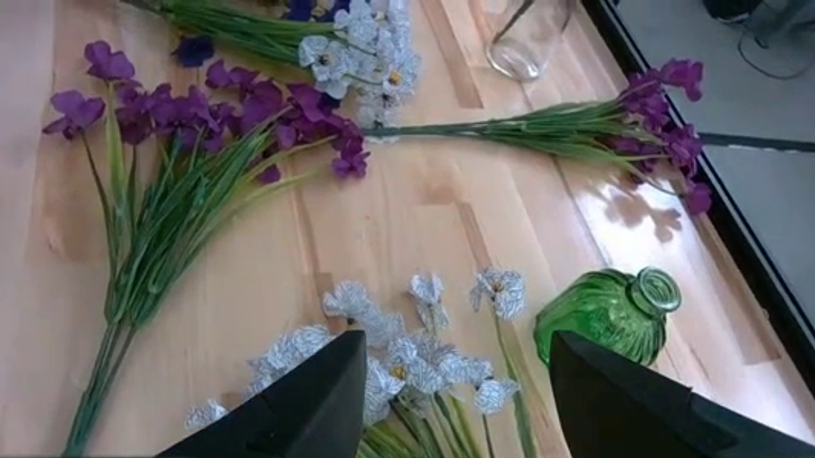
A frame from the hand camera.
**Question:** To put the pale sprig on the opposite side of the green vase in the camera's view, should it be moved left or right?
**Answer:** Right

**Question:** If this photo were flipped top to bottom, would the green vase appear to the right or left of the pale sprig?
**Answer:** Right

